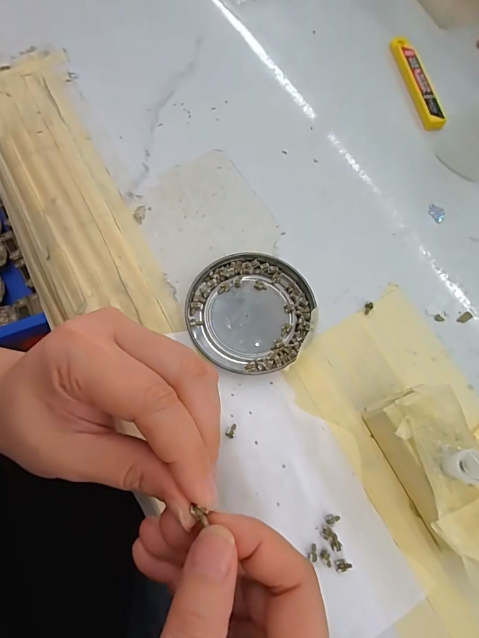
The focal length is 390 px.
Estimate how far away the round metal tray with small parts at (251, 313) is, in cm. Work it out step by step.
Edges: (184, 309), (316, 309)
Real size across the view ~ 8.3 cm
Apparent size = 316 - 184 = 132 px
Depth = focal length * real size / apparent size = 390 * 8.3 / 132 = 24.5 cm
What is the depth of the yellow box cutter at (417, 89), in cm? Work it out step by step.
Edges: (396, 37), (438, 130)
Real size across the view ~ 8.5 cm
Apparent size = sqrt((438 - 396)**2 + (130 - 37)**2) = 102 px
Depth = focal length * real size / apparent size = 390 * 8.5 / 102 = 32.5 cm
